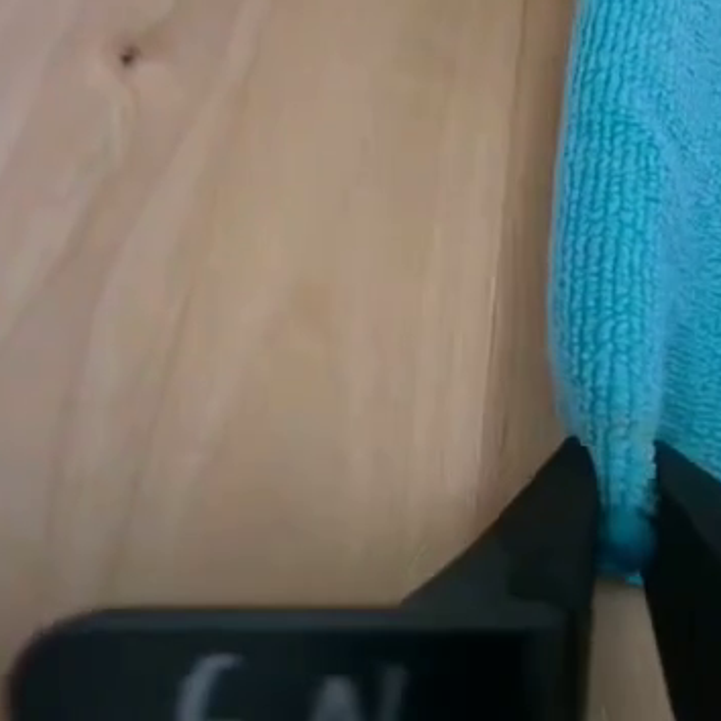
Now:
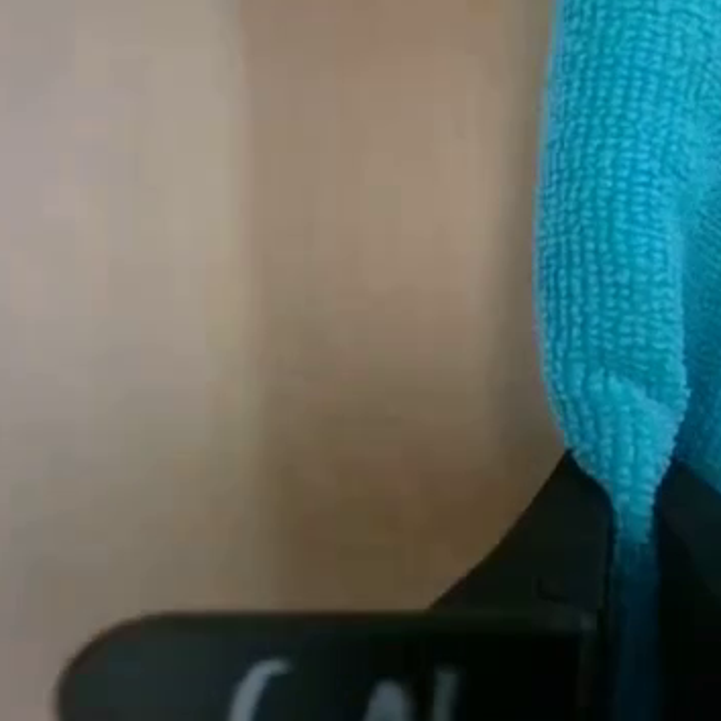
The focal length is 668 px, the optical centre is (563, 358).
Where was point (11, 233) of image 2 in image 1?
[340, 67]
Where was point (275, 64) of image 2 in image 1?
[539, 33]
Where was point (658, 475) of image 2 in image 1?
on the gripper
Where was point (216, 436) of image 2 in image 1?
[453, 249]
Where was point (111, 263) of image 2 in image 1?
[404, 109]
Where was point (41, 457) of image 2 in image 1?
[318, 219]
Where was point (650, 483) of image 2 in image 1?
on the gripper
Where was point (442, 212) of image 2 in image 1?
hidden
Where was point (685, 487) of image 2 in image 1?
on the gripper
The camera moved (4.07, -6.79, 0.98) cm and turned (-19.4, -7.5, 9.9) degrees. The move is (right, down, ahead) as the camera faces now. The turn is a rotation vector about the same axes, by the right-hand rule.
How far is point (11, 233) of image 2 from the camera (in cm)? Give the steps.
Match in image 1: (340, 67)
Lens distortion: too large to triangulate
Depth ~ 9.4 cm
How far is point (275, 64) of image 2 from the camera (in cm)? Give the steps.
Match in image 1: (539, 33)
Lens distortion: small
With the camera's turn undone = (539, 33) rotated by (19.4, 7.5, -9.9) degrees = (538, -311)
Disparity in y = -311 - 64 = -375 px
Pixels from centre = -311 - 358 = -669 px
Depth = (focal length * move down - pixels from centre * move ahead) / disparity = (668 * (-6.79) - (-669) * 0.98) / (-375) = (-4535.72 - (-655.62)) / (-375) = -3880.1 / (-375) = 10.3 cm
